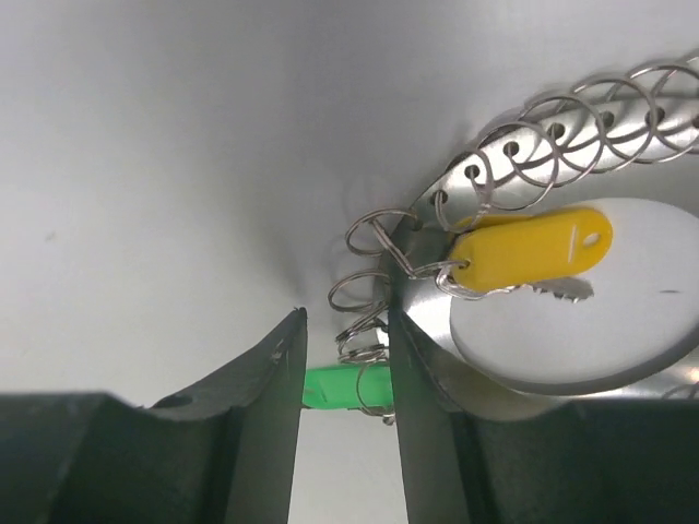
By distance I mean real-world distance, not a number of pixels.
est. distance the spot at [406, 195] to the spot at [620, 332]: 3.7 in
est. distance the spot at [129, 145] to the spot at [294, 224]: 2.2 in
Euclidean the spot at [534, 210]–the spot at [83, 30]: 5.3 in
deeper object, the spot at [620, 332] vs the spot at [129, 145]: The spot at [620, 332]
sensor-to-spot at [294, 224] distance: 5.5 in
